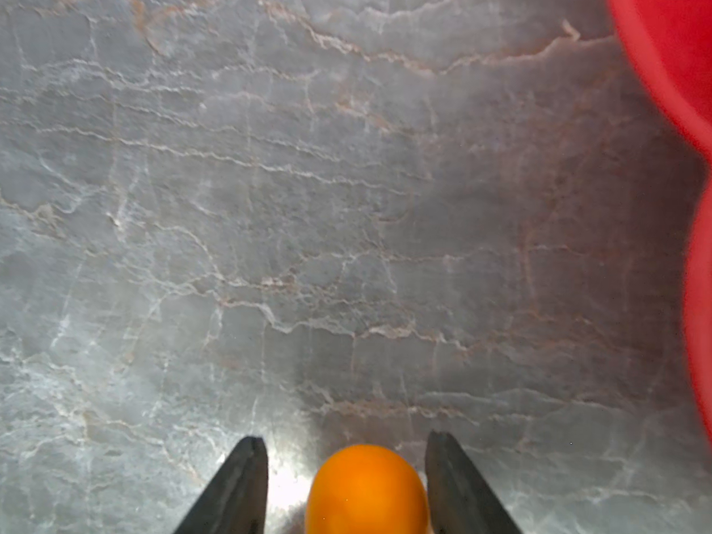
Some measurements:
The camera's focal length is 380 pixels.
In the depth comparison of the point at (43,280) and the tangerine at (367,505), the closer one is the tangerine at (367,505).
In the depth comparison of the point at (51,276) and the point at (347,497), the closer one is the point at (347,497).
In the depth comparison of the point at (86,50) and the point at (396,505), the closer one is the point at (396,505).
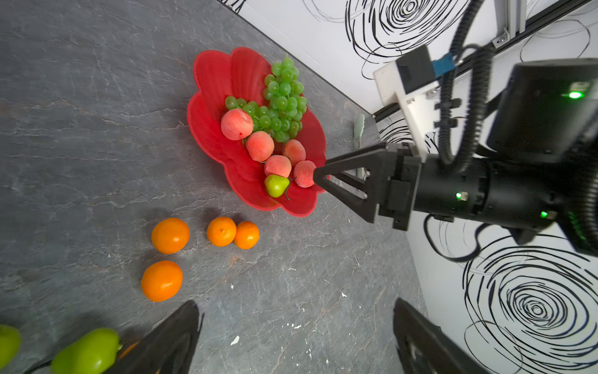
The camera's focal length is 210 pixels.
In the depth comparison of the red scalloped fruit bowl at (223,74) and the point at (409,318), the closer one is the point at (409,318).
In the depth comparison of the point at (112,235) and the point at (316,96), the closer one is the point at (112,235).
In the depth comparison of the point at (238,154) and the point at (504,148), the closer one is the point at (504,148).
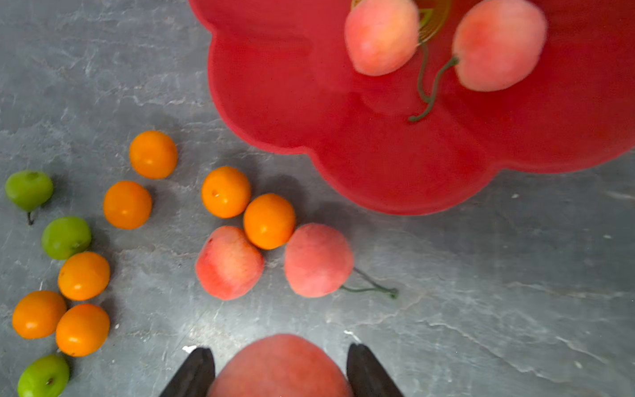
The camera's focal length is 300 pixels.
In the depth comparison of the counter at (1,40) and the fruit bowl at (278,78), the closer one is the fruit bowl.
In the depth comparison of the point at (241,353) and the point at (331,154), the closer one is the point at (241,353).
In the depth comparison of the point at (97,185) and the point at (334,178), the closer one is the point at (334,178).
